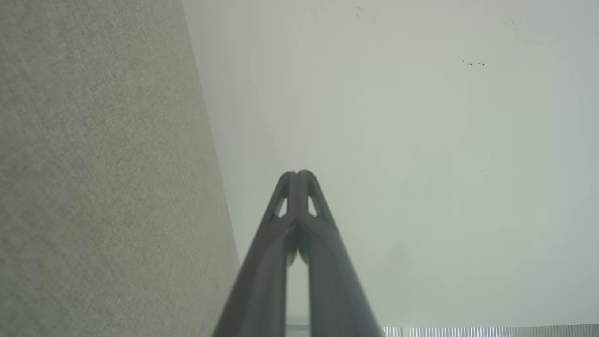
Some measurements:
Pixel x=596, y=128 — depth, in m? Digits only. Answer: 0.588
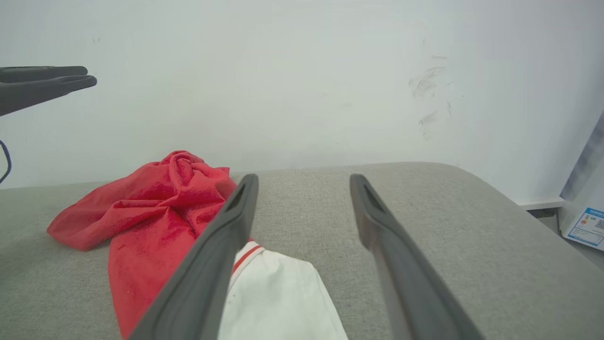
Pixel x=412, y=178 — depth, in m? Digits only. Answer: 0.372
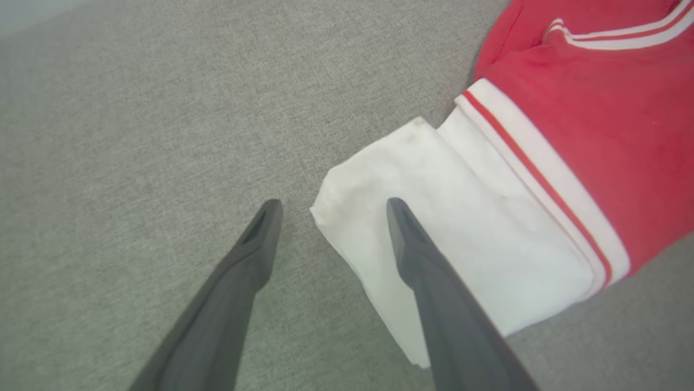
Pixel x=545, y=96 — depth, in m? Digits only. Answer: 0.126
